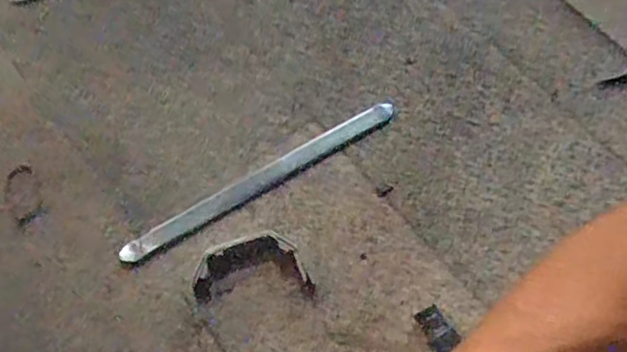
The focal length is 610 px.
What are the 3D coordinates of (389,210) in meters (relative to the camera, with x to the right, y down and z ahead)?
(0.072, 0.032, 0.574)

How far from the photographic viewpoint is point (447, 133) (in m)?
0.60

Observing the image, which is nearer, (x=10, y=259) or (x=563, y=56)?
(x=10, y=259)

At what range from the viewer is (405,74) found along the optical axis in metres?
0.62

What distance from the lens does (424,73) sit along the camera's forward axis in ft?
2.04

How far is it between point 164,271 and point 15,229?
15.0cm

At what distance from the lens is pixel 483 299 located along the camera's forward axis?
538mm

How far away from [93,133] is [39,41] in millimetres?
125

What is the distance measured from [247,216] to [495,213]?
0.762 feet

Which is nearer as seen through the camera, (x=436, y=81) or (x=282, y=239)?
(x=282, y=239)

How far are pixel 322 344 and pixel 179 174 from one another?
210mm

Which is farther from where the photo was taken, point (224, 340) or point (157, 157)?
point (157, 157)

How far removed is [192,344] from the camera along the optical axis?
20.78 inches

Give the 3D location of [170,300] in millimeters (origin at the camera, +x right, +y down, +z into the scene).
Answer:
(-127, 111, 540)

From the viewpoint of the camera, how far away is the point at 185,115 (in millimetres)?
609

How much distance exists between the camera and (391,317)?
53.7cm

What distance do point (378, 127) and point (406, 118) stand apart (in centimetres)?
2.9

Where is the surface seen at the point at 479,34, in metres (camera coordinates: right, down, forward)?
(0.175, -0.150, 0.643)

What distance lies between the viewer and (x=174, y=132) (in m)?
0.60

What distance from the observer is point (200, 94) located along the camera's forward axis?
24.19 inches

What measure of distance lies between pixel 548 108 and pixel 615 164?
8.2 cm
